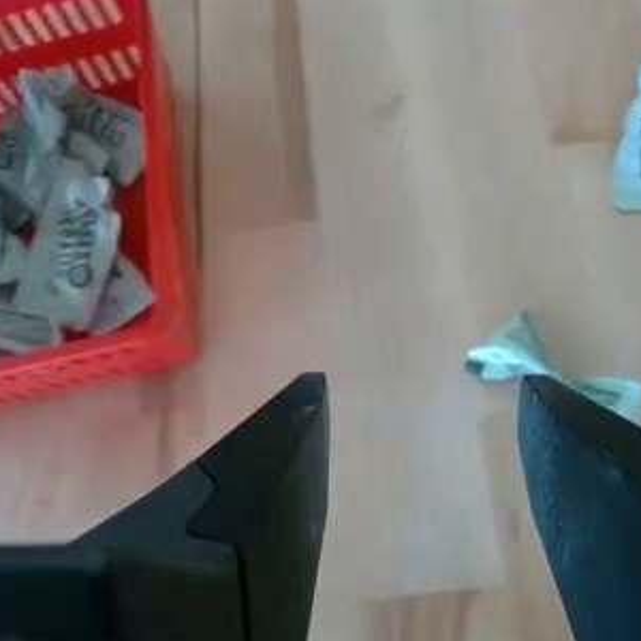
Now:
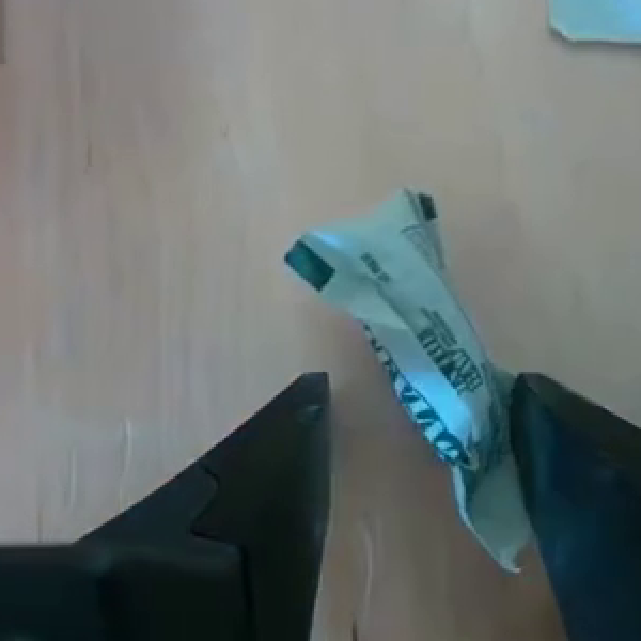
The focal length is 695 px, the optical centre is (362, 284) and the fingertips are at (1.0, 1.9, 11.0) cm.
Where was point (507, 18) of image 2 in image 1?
[589, 197]
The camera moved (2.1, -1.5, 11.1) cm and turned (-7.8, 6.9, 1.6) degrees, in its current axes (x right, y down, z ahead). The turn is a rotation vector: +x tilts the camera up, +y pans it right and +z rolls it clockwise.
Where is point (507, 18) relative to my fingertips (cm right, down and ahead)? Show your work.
Same point in image 1: (589, 197)
Lens distortion: small
Corrected for the turn = (589, 197) rotated by (7.8, -6.9, -1.6) degrees = (500, 98)
Parallax in y = 98 - 18 = 80 px
Pixels from centre = 98 - 284 = -186 px
Depth = (focal length × move down - pixels from centre × move ahead) / parallax = (695 × (-1.5) - (-186) × 11.1) / 80 = (-1042.5 - (-2064.6)) / 80 = 1022.1 / 80 = 12.8 cm
Right of the camera = (x - centre x) × depth / focal length = (507 - 362) × 12.8 / 695 = 2.7 cm
Down from the camera = (y - centre y) × depth / focal length = (18 - 284) × 12.8 / 695 = -4.9 cm
From the fingertips = (right, down, depth) - fingertips = (2.7, -4.9, 12.8) - (1.0, 1.9, 11.0) = (1.7, -6.8, 1.8) cm
Between the fingers? no
